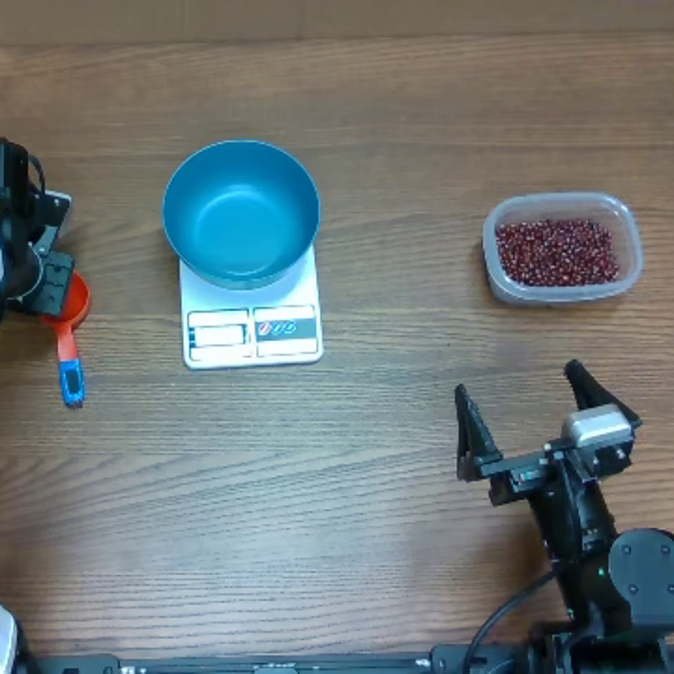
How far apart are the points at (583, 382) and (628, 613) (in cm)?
21.1
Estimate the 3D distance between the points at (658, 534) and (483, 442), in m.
0.146
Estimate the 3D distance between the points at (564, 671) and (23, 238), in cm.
55.0
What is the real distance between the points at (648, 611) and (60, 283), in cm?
58.4
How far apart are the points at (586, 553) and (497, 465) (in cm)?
9.2
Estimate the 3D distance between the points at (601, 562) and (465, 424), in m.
0.174
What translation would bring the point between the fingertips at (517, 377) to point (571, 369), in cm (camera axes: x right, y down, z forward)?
4.8, -0.7, 0.1
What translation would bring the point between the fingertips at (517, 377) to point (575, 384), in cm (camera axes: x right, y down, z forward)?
5.1, 0.7, 0.0
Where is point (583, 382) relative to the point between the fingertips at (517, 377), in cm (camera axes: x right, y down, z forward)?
5.1, 0.4, -1.6
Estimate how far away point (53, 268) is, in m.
0.862
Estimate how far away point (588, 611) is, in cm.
65.2
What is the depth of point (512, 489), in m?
0.679
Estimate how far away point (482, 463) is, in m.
0.686
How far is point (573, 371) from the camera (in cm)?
74.3
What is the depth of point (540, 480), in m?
0.679
